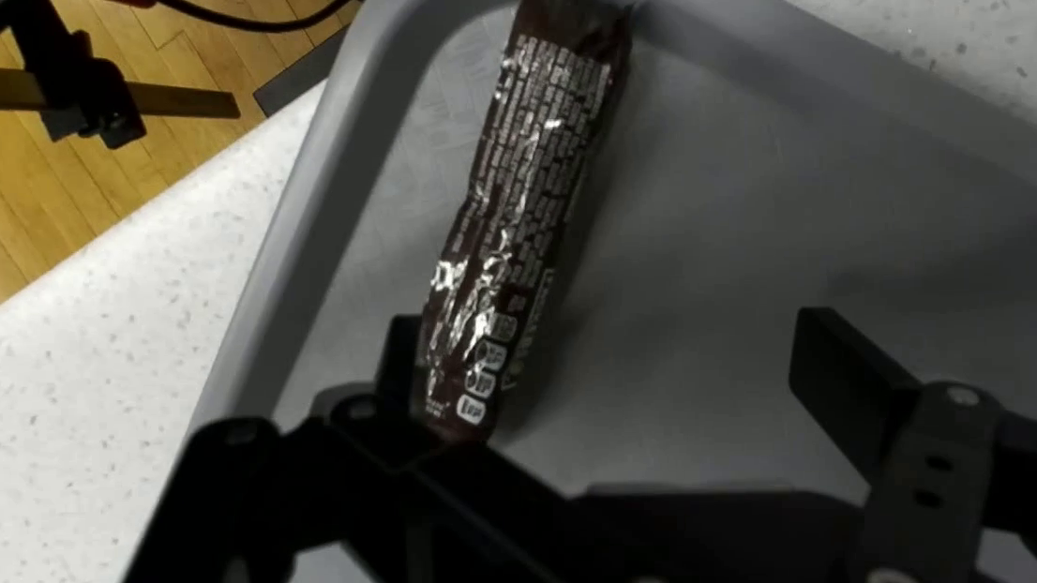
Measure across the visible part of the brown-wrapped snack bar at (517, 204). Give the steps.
True size ≈ 2.7 cm
Edges: (468, 189), (568, 221)
Apparent size = √((568 − 468)² + (221 − 189)²) = 105 px
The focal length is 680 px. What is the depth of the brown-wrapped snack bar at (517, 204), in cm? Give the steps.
Distance = focal length × true size ÷ apparent size = 680 × 2.7 ÷ 105 = 17.5 cm
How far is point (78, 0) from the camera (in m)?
1.114
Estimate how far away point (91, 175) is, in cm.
117.2
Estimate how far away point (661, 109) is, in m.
0.191
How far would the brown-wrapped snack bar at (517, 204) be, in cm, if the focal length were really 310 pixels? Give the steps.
Distance = focal length × true size ÷ apparent size = 310 × 2.7 ÷ 105 = 8.0 cm
